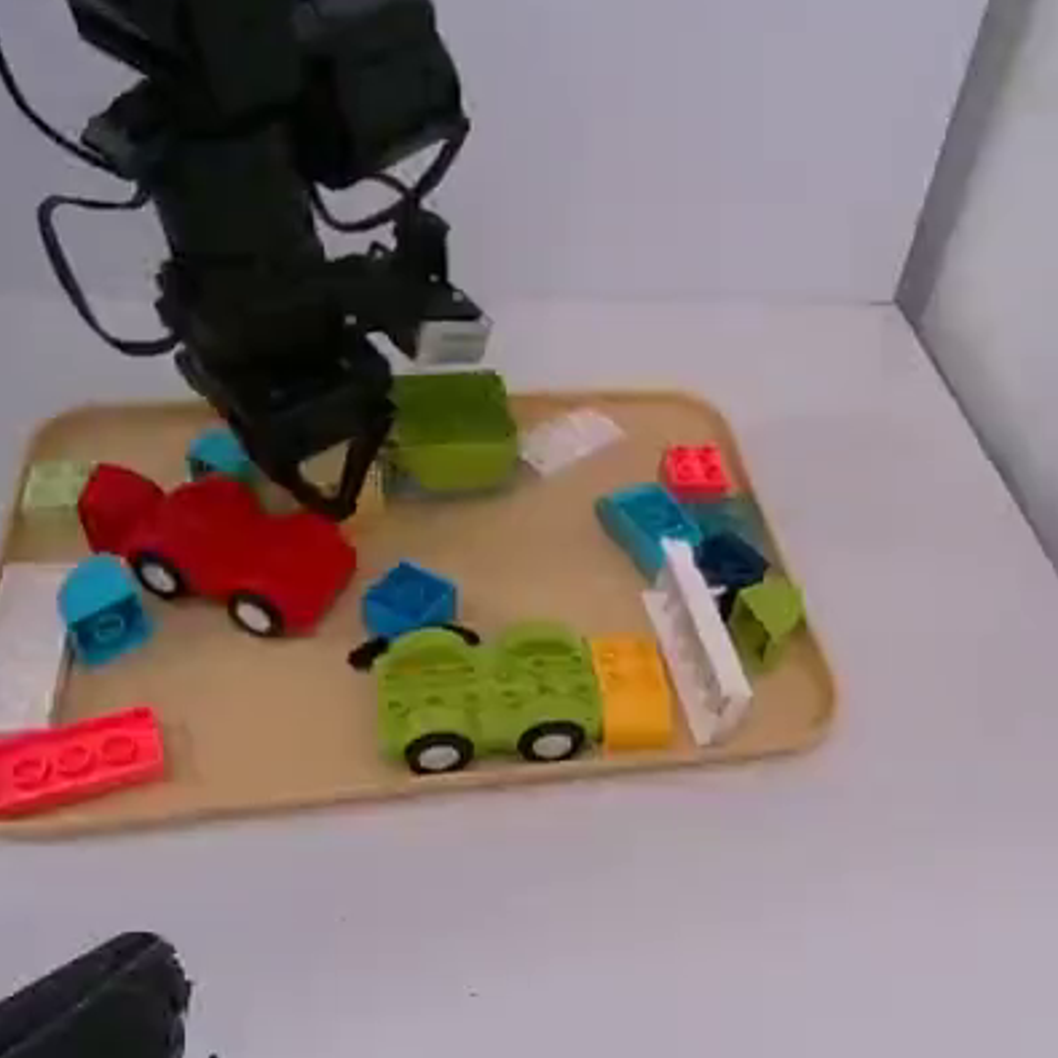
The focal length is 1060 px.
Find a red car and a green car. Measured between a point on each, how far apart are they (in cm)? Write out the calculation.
Red car: pixel (204, 542), depth ~ 47.8 cm
Green car: pixel (520, 695), depth ~ 45.9 cm
Gap in the image plane ~ 16.2 cm
Depth gap = 47.8 - 45.9 = 1.9 cm
Distance = sqrt(gap in the image plane**2 + depth gap**2) = sqrt(16.2**2 + 1.9**2) = 16.3 cm
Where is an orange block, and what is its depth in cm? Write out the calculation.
Location: (628, 657)
Edge pixels: (625, 635), (641, 749)
Size in pixels = sqrt((641 - 625)**2 + (749 - 635)**2) = 115 px
Actual size ~ 5.6 cm
Depth = focal length * actual size / size in pixels = 1060 * 5.6 / 115 = 51.6 cm
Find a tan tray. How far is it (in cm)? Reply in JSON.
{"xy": [269, 721], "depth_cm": 45.7}
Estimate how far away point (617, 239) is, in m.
0.717
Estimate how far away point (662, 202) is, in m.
0.703
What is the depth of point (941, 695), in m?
0.532
